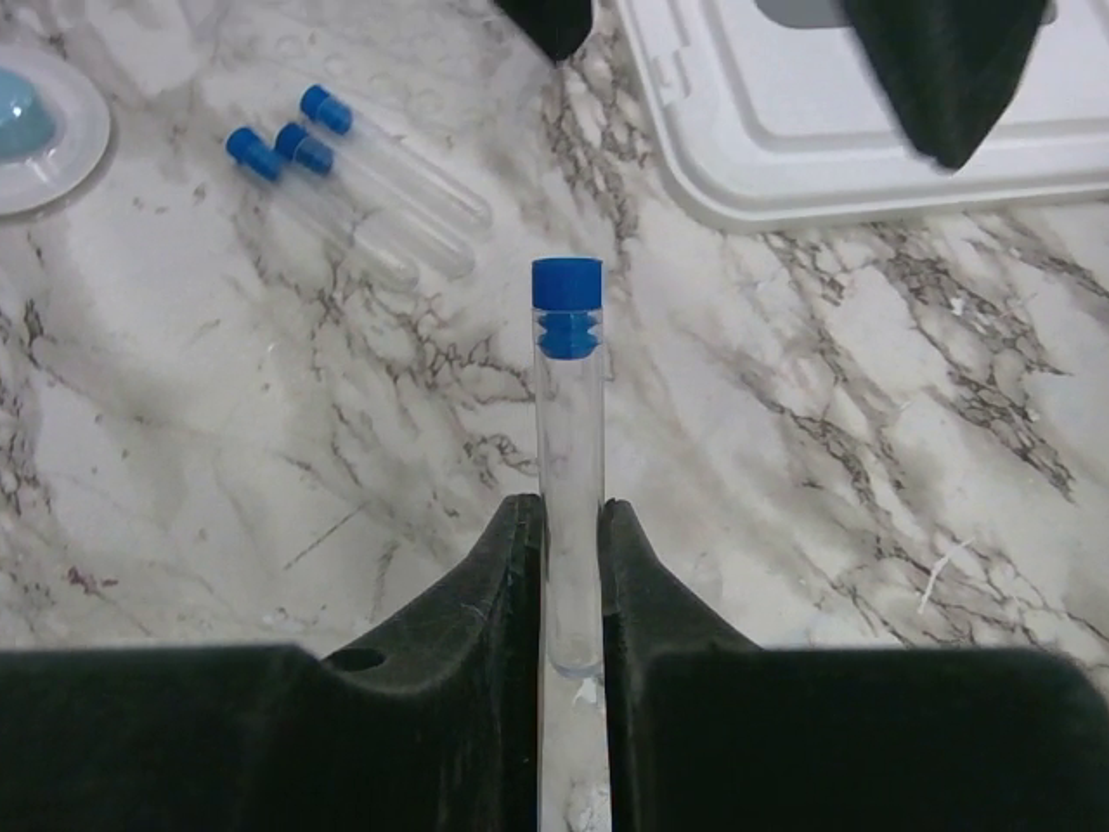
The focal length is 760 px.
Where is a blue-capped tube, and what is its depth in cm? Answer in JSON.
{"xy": [564, 276], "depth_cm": 12.9}
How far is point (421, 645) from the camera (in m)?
0.08
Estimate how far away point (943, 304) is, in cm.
32.0
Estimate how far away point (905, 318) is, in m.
0.31
